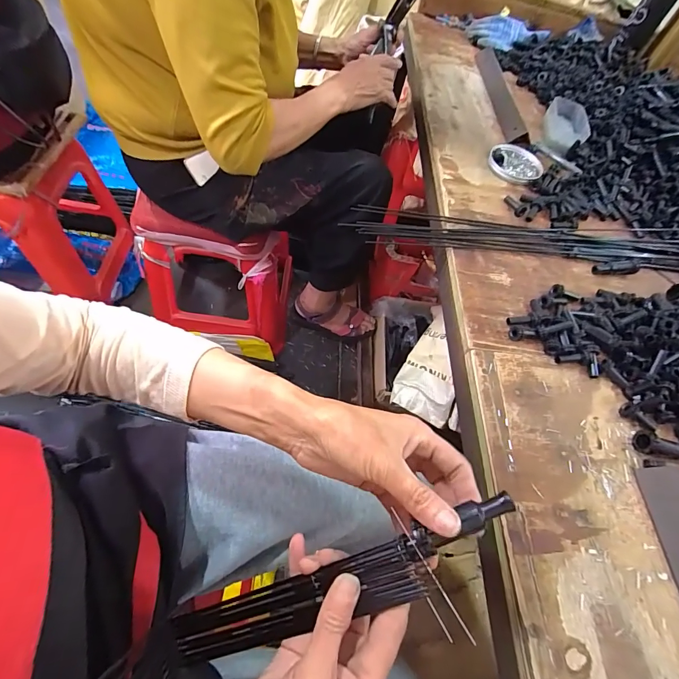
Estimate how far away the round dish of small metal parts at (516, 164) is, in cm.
63.7
